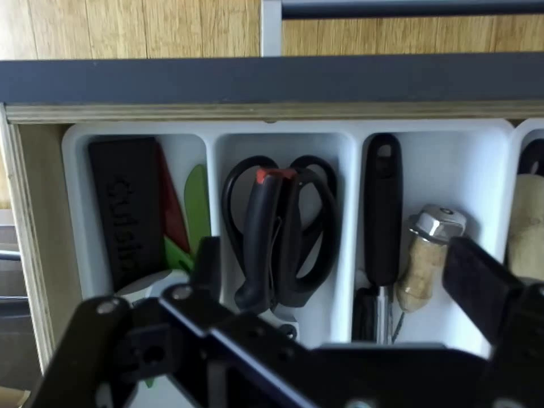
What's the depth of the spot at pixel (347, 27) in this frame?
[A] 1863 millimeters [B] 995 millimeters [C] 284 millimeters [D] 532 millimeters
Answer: B
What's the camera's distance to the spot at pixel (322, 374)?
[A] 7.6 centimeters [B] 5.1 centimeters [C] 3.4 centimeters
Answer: A
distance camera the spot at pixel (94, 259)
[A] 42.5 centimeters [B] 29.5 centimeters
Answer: B
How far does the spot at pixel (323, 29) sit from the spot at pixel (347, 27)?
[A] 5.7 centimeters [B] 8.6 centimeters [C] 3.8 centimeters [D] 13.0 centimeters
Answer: A
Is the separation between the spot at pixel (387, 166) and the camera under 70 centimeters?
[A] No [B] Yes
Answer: B
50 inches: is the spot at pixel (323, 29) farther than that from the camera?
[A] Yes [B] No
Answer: B
